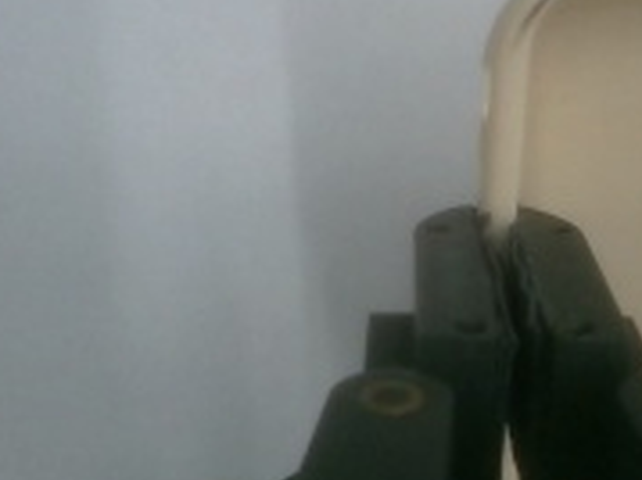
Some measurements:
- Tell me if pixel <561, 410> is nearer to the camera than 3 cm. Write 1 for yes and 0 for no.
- 0
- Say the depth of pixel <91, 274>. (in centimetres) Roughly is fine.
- Roughly 15 cm.
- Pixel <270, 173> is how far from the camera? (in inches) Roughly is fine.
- Roughly 6 in.
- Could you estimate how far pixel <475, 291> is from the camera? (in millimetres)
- Roughly 84 mm.
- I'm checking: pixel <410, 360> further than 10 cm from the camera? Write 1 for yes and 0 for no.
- 0
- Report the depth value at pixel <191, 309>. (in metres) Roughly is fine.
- Roughly 0.15 m.
